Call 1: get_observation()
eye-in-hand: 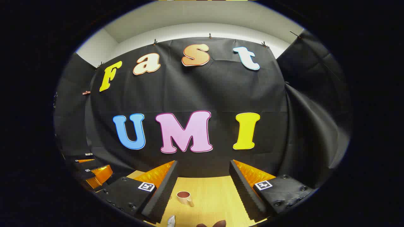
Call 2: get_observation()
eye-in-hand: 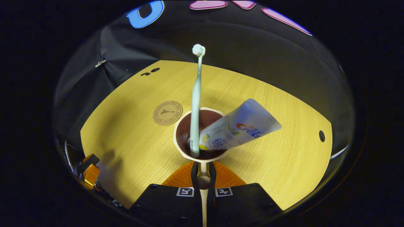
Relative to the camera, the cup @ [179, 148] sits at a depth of 110 millimetres.
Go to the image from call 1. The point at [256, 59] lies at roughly 600 millimetres from the camera.
